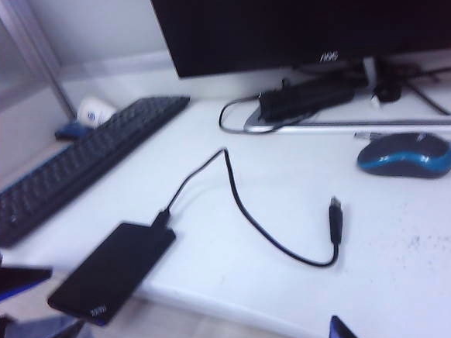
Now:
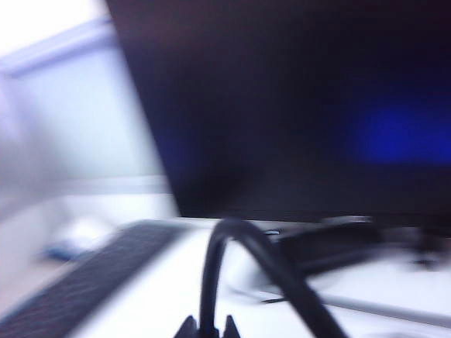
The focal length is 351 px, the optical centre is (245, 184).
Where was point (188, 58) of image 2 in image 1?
out of view
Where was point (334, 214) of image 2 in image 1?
[315, 54]
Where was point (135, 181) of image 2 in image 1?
[136, 59]
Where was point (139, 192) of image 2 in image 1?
[141, 70]
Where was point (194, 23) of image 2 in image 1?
out of view
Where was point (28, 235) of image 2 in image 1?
[36, 120]
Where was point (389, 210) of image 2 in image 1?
[357, 43]
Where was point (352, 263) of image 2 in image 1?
[328, 106]
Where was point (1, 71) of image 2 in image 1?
out of view
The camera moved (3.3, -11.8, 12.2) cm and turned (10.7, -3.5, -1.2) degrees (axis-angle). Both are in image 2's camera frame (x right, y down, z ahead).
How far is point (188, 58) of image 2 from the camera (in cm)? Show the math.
Same point in image 1: out of view, so can't triangulate
Depth by eye ≈ 38.1 cm
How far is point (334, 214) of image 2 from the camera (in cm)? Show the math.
Same point in image 1: (315, 54)
Lens distortion: small
Without the rotation = (315, 54) rotated by (-10.7, 3.5, 1.2) degrees = (336, 125)
Disparity in y = 125 - 214 = -89 px
Pixels from centre = 125 - 184 = -59 px
Depth = (focal length * move down - pixels from centre * move ahead) / disparity = (351 * (-11.8) - (-59) * 12.2) / (-89) = (-4141.8 - (-719.8)) / (-89) = -3422 / (-89) = 38.4 cm
